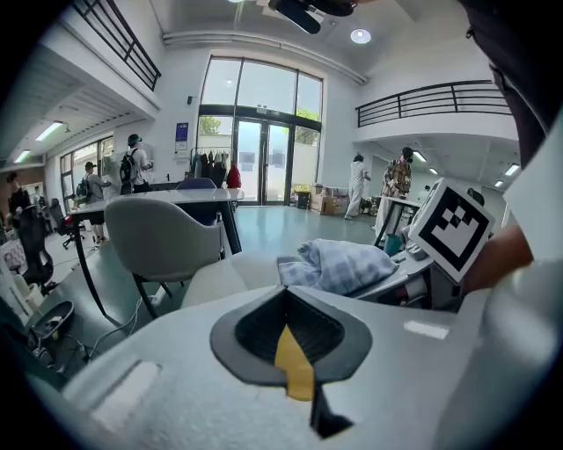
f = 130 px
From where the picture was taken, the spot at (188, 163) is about 2.46 meters away.
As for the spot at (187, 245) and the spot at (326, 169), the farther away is the spot at (326, 169).
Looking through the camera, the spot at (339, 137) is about 3.46 meters away.
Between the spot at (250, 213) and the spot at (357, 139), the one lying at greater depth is the spot at (357, 139).
